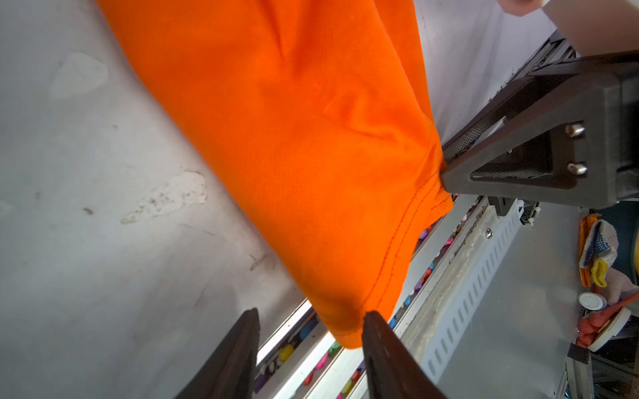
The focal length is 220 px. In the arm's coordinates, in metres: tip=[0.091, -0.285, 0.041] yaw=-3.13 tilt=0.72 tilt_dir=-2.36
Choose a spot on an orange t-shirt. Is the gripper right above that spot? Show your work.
Orange t-shirt: pixel (289, 85)
Spot straight below the gripper: (287, 298)
Error right in the picture: about -0.009 m
Error up in the picture: about 0.095 m
Picture right, in the arm's axes = (cos(yaw), sin(yaw)) = (cos(-3.13), sin(-3.13)) = (-1.000, -0.012)
Picture up, in the arm's axes = (-sin(yaw), cos(yaw)) = (0.012, -1.000)
Move = error right * picture right + error up * picture up = -0.009 * (-1.000, -0.012) + 0.095 * (0.012, -1.000) = (0.010, -0.095) m
Target = tip + move = (0.091, -0.285) + (0.010, -0.095) = (0.101, -0.380) m
Length of the move = sqrt(0.010^2 + (-0.095)^2) = 0.096 m
Lined up (within 0.02 m)? 0.096 >= 0.02, so no
